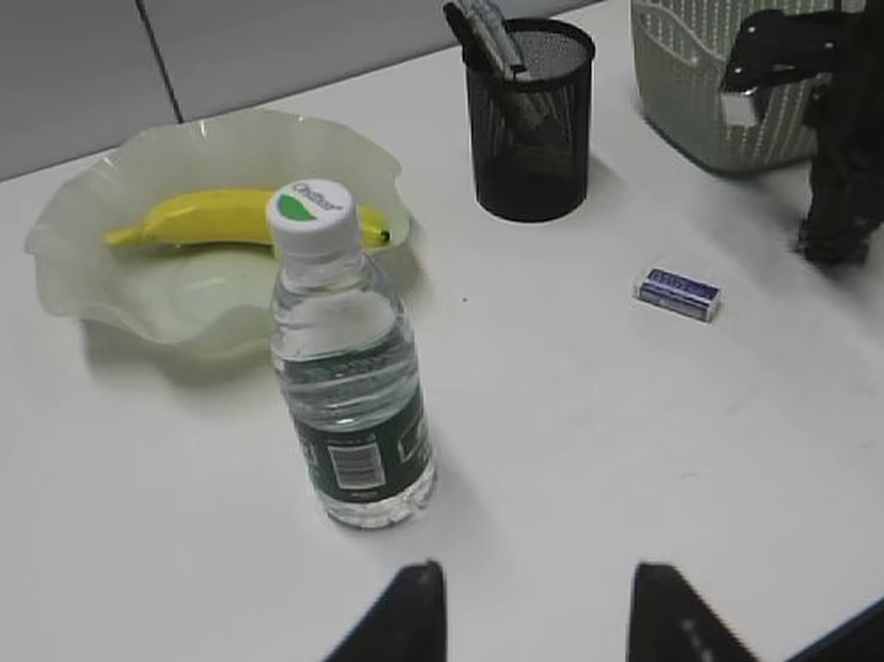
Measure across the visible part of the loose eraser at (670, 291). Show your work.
Real span ~ 4.9 cm
Endpoints: (638, 280), (717, 307)
Span in the image = sqrt((717 - 638)**2 + (307 - 280)**2) = 83 px
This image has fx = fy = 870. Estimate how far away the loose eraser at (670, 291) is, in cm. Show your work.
Distance from the camera = focal length * real span / span in the image = 870 * 4.9 / 83 = 51.4 cm
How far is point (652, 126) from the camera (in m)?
0.65
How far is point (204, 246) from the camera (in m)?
0.56
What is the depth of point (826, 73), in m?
0.45
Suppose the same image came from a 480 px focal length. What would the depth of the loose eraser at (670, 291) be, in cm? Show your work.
Distance from the camera = focal length * real span / span in the image = 480 * 4.9 / 83 = 28.3 cm
